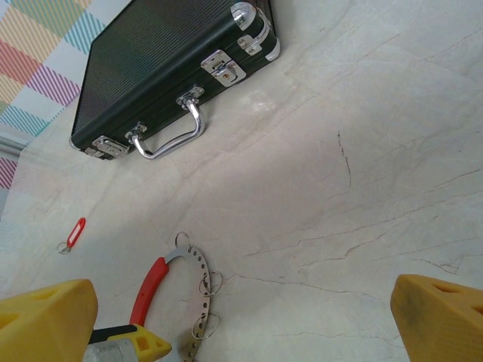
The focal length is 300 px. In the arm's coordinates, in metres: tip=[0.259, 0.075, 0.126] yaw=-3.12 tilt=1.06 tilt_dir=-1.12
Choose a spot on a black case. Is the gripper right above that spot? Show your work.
Black case: at (146, 58)
Going straight down, the gripper lands at: (359, 308)
Gap right in the picture ~ -0.161 m
Gap up in the picture ~ 0.256 m
Picture right, in the arm's axes = (cos(yaw), sin(yaw)) = (cos(-3.12), sin(-3.12)) = (-1.000, -0.022)
Picture up, in the arm's axes = (-sin(yaw), cos(yaw)) = (0.022, -1.000)
Move = gap right * picture right + gap up * picture up = -0.161 * (-1.000, -0.022) + 0.256 * (0.022, -1.000) = (0.167, -0.252) m
Target = tip + move = (0.259, 0.075) + (0.167, -0.252) = (0.426, -0.177) m
Distance to move = sqrt(0.167**2 + (-0.252)**2) = 0.302 m
Lined up (within 0.02 m)? 0.302 >= 0.02, so no
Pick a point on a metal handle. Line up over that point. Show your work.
Metal handle: at (190, 102)
Going straight down, the gripper lands at: (359, 308)
Gap right in the picture ~ -0.127 m
Gap up in the picture ~ 0.202 m
Picture right, in the arm's axes = (cos(yaw), sin(yaw)) = (cos(-3.12), sin(-3.12)) = (-1.000, -0.022)
Picture up, in the arm's axes = (-sin(yaw), cos(yaw)) = (0.022, -1.000)
Move = gap right * picture right + gap up * picture up = -0.127 * (-1.000, -0.022) + 0.202 * (0.022, -1.000) = (0.131, -0.199) m
Target = tip + move = (0.259, 0.075) + (0.131, -0.199) = (0.390, -0.124) m
Distance to move = sqrt(0.131**2 + (-0.199)**2) = 0.238 m
Lined up to begin with (within 0.02 m)? 0.238 >= 0.02, so no
